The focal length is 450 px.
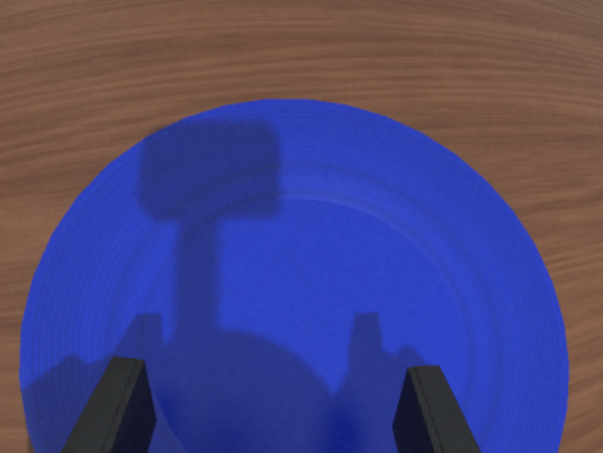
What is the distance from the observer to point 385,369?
6.06 inches

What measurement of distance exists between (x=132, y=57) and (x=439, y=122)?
0.16 metres

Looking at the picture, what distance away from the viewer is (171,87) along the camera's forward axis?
8.02 inches

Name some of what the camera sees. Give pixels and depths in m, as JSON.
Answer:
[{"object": "plate", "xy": [292, 350], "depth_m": 0.152}]

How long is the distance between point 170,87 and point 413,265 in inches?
5.44

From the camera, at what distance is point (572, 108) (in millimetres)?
252

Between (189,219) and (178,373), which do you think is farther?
(189,219)

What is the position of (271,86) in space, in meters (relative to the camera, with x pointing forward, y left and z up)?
(0.213, 0.014, 0.069)

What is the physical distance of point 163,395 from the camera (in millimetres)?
138

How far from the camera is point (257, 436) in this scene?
0.14 m

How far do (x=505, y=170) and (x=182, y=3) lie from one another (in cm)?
20.2

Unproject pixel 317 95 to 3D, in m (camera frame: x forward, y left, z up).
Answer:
(0.215, -0.008, 0.064)

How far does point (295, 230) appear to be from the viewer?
17.4 centimetres

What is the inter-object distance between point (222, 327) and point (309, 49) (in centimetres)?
15.5

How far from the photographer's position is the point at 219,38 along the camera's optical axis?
0.737 feet

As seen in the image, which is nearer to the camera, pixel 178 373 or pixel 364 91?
pixel 178 373

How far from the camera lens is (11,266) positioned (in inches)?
5.96
